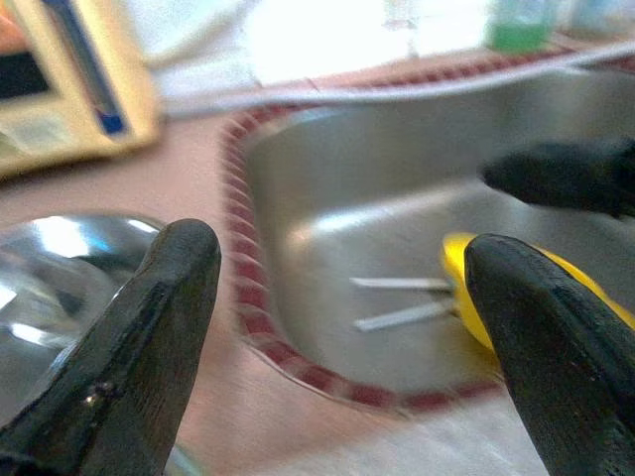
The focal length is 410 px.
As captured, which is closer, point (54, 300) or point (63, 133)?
point (54, 300)

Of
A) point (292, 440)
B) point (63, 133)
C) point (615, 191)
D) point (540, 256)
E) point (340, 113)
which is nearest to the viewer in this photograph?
point (540, 256)

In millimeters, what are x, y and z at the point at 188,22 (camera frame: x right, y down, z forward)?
(-130, -214, 396)

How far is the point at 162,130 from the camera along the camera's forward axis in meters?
0.370

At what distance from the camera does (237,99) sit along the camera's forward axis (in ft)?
1.293

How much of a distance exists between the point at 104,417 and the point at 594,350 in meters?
0.072

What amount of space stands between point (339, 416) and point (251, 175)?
0.783ft

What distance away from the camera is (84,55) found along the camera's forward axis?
0.841ft

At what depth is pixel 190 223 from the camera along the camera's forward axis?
0.326 ft

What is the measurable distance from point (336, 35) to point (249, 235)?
0.303 metres

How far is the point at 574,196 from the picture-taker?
181 mm

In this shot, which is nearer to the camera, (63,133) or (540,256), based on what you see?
(540,256)

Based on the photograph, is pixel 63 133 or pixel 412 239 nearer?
pixel 63 133

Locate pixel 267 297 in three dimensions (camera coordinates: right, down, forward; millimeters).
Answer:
(-26, 31, 205)

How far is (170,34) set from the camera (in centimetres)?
39.7

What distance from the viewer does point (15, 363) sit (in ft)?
0.566

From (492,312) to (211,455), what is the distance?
4.26 inches

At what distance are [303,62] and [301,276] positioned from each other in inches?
9.37

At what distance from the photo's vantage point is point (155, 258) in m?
0.083

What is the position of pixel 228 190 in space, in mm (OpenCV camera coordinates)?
(-63, -33, 278)

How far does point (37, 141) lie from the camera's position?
273 mm

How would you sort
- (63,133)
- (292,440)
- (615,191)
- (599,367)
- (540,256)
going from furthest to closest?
(63,133), (615,191), (292,440), (540,256), (599,367)
